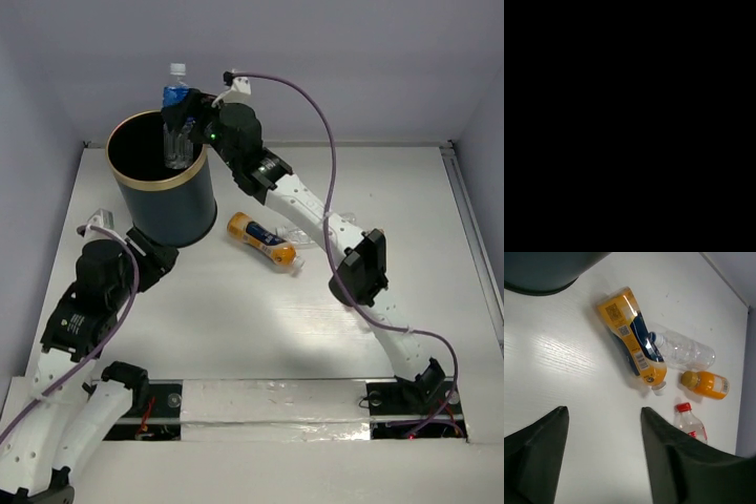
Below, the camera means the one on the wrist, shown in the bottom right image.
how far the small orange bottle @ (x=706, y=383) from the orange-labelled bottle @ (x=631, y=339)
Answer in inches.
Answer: approx. 10.1 in
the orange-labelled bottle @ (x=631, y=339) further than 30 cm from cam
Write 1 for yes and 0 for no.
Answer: 1
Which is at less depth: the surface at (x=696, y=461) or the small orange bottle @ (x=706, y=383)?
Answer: the surface at (x=696, y=461)
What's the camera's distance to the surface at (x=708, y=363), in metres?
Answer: approx. 0.575 m
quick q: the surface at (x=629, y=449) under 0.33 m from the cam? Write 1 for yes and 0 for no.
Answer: 0
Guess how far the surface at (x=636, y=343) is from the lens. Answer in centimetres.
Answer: approx. 41.3 cm
